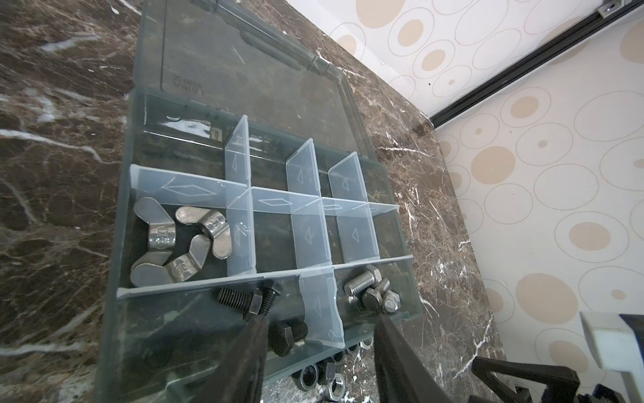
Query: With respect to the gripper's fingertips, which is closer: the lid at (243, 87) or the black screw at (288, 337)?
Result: black screw
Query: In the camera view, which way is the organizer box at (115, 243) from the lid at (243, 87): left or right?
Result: left
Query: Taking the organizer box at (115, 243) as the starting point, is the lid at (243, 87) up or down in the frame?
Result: up
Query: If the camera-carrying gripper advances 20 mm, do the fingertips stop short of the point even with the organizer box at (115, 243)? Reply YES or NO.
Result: YES
